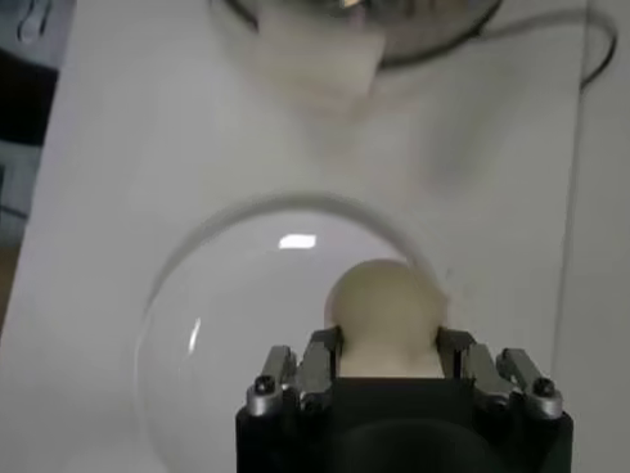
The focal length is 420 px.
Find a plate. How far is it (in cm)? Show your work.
Pixel: (250, 276)
Endpoints: (143, 424), (353, 202)
Apparent size = √((353 − 143)² + (424 − 202)²) = 306 px
Real size ≈ 31.5 cm
Depth = focal length × real size / apparent size = 420 × 31.5 / 306 = 43.2 cm
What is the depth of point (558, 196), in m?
0.529
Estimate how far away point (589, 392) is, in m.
0.523
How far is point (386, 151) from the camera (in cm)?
49.0
